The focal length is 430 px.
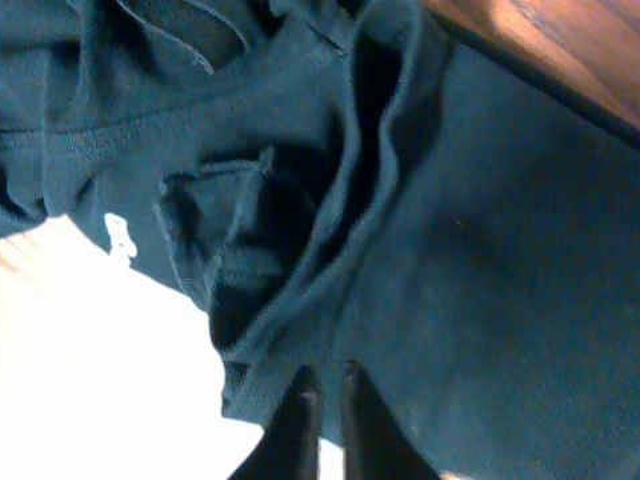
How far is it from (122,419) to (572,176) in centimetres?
25.8

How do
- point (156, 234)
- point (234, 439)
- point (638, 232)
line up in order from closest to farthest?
point (638, 232), point (156, 234), point (234, 439)

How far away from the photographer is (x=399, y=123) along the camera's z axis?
0.150 m

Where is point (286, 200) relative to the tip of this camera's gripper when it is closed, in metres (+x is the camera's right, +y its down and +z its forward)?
(-0.014, -0.049, 0.063)

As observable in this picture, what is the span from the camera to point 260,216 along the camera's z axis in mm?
155

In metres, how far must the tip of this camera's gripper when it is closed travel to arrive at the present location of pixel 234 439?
0.162

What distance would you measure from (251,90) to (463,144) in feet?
0.263

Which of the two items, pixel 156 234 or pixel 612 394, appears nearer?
pixel 612 394

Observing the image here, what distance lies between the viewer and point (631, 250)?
14.6 centimetres

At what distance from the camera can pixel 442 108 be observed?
15.6cm

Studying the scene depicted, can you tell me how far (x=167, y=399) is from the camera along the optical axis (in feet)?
0.776

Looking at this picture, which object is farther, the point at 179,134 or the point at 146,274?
the point at 146,274

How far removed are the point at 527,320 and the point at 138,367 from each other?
0.196 metres

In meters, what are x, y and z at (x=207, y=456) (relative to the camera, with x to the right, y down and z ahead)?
(-0.062, 0.120, 0.241)

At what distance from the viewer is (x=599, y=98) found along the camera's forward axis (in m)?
0.150

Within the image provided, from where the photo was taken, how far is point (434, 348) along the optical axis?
0.161 metres

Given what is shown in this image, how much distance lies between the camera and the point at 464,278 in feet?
0.519

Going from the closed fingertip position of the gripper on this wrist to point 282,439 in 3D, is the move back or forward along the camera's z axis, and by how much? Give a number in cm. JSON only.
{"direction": "back", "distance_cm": 3.0}

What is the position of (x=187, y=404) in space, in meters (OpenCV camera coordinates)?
(-0.071, 0.089, 0.234)

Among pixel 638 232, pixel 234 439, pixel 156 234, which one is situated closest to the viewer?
pixel 638 232

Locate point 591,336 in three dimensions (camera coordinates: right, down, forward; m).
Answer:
(0.095, 0.034, 0.149)

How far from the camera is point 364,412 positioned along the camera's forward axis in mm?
72

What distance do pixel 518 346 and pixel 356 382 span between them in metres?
0.095

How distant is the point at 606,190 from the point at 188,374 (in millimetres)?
206

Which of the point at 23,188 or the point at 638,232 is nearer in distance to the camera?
the point at 638,232

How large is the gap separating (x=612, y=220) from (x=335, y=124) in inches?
4.05

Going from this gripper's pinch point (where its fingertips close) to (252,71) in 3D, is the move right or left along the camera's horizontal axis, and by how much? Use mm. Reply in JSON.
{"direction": "left", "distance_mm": 26}
